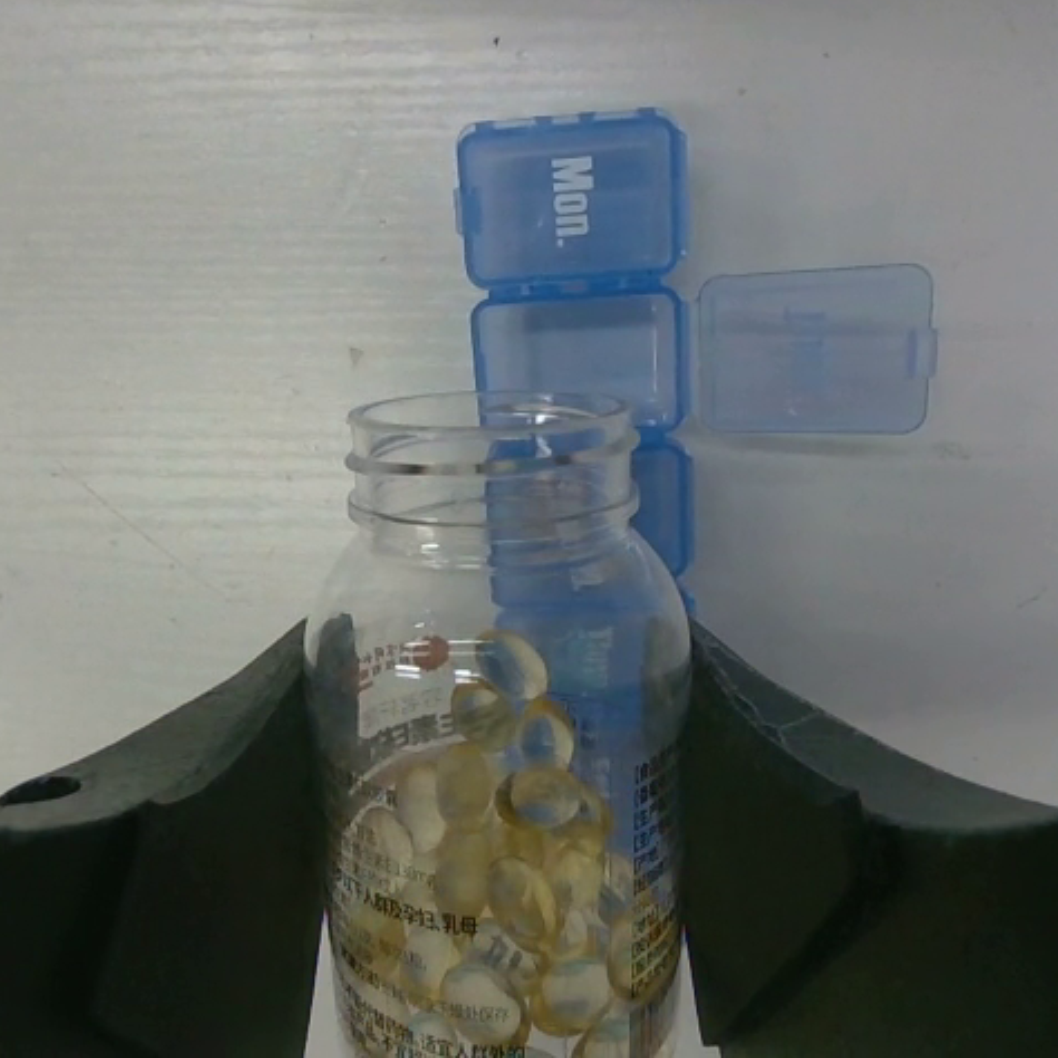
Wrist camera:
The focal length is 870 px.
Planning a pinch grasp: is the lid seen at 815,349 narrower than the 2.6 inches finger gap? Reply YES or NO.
YES

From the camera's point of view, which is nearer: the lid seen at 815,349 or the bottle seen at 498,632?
the bottle

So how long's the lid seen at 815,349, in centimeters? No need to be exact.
4 centimeters

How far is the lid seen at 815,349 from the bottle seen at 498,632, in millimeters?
86 millimeters

